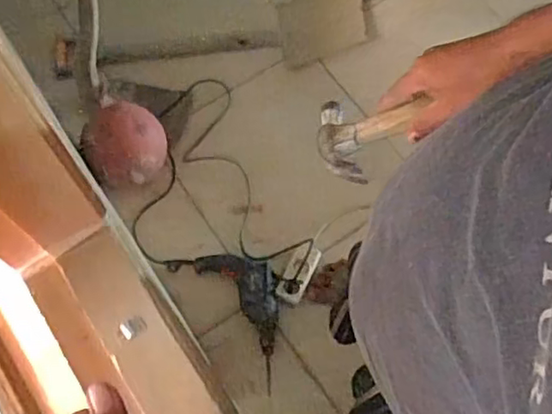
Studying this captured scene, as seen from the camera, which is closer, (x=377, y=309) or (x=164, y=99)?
(x=377, y=309)

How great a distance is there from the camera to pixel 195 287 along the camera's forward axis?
1.413m

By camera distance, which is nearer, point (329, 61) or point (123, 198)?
point (123, 198)

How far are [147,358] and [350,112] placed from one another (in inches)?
48.14

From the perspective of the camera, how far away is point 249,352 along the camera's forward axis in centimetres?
138.4

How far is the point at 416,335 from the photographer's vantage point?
1.203 feet

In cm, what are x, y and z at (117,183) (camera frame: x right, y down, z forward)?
(-37.8, -5.5, 150.2)

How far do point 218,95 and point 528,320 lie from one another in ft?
4.661

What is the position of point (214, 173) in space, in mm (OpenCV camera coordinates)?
(-151, -82, 1546)

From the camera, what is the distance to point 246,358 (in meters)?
1.379

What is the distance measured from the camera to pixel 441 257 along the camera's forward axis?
35.0cm

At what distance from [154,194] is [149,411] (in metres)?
1.010

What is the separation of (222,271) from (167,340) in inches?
33.73

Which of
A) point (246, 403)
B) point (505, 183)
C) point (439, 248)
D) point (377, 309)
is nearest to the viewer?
point (505, 183)

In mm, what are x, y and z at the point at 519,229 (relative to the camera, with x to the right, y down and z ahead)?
(116, 11, 298)

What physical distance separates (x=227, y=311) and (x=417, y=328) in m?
1.063

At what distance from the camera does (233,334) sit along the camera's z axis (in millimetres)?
1387

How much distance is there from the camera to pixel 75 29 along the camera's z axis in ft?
6.188

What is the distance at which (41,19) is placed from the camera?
1.821 metres

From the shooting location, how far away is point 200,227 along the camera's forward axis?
1596 mm

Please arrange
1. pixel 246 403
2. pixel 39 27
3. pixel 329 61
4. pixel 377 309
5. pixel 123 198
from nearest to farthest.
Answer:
pixel 377 309
pixel 246 403
pixel 123 198
pixel 329 61
pixel 39 27

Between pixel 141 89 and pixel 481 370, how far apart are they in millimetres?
1408

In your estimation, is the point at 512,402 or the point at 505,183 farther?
the point at 505,183
